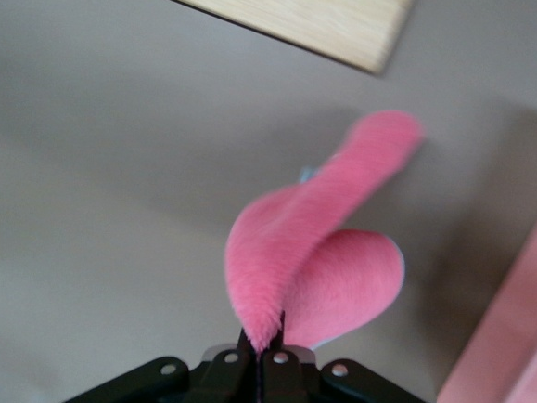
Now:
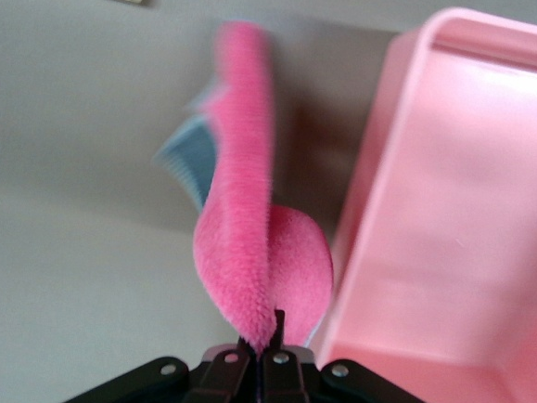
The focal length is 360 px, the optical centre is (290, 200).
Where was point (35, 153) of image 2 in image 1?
[240, 172]
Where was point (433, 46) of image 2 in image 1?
out of view
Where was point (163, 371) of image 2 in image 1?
on the gripper
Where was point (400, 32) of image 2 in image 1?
out of view
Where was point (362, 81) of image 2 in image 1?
out of view
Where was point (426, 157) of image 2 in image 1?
out of view
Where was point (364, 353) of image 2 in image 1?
out of view
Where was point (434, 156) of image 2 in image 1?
out of view
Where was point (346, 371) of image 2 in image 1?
on the gripper
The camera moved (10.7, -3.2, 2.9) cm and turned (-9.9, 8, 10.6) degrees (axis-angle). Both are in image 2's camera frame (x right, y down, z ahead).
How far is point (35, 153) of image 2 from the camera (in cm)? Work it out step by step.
Same point in image 1: (240, 172)
Lens distortion: small
With the camera's turn undone = (240, 172) rotated by (9.9, -8, -10.6) degrees = (175, 122)
Shift in x = 175 - 35 = 140 px
Pixels from centre = 175 - 290 = -115 px
Depth = (focal length · move right - pixels from centre · move ahead) / shift = (360 · 10.7 - (-115) · 2.9) / 140 = (3852 - (-333.5)) / 140 = 4185.5 / 140 = 29.9 cm
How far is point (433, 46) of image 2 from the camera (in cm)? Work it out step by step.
Same point in image 1: out of view, so can't triangulate
Depth by eye ≈ 25.6 cm
